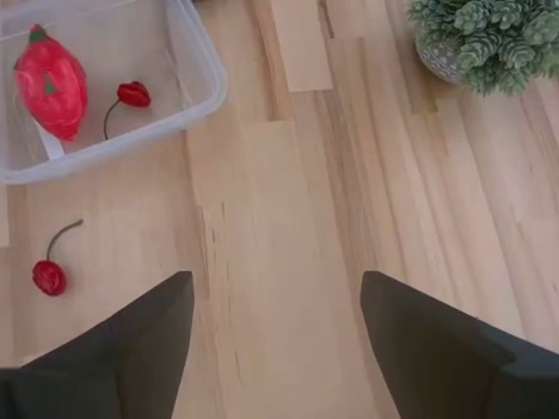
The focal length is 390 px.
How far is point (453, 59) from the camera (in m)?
0.33
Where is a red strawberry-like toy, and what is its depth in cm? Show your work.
Location: (49, 73)
Edge pixels: (27, 108), (76, 59)
Apparent size = sqrt((76 - 27)^2 + (108 - 59)^2) = 69 px
True size: about 4.8 cm
Distance from the camera = focal length * true size / apparent size = 390 * 4.8 / 69 = 27.1 cm
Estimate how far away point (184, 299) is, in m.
0.09
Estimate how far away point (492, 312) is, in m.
0.33
